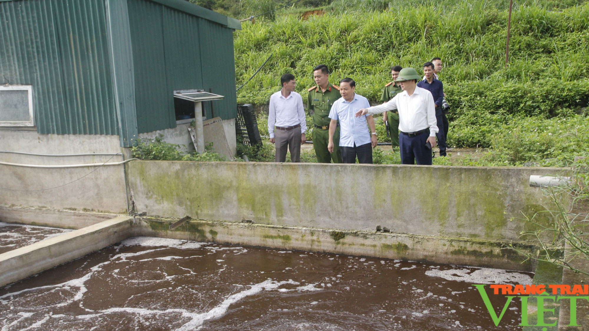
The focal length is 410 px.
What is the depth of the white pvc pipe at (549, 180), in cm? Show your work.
Edge pixels: (529, 180), (569, 182)
Physical span ≈ 38.2 cm
Span in pixels = √((569 − 529)² + (182 − 180)²) = 40 px
Distance = focal length × physical span ÷ span in pixels = 410 × 38.2 ÷ 40 = 391.6 cm
